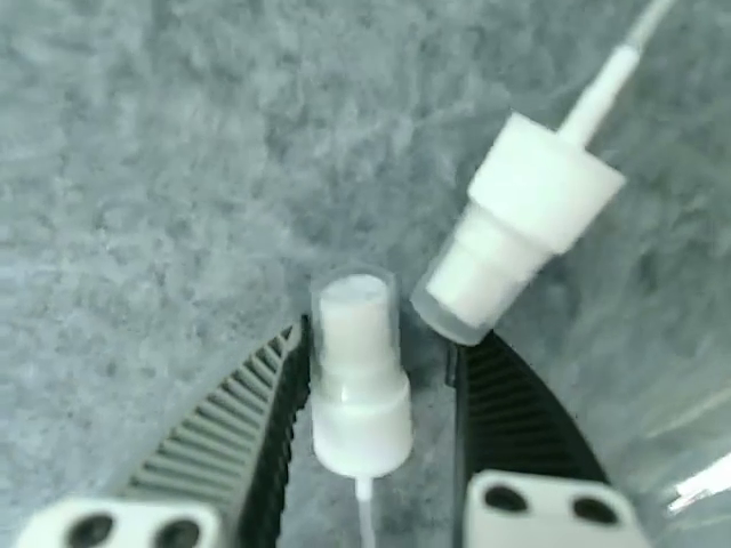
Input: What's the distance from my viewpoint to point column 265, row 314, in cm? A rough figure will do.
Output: 14 cm
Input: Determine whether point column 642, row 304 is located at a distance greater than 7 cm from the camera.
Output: yes
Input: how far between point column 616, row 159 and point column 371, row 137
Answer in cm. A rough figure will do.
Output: 6 cm
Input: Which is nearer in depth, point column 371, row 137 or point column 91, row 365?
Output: point column 371, row 137
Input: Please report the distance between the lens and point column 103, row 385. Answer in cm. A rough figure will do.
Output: 15 cm
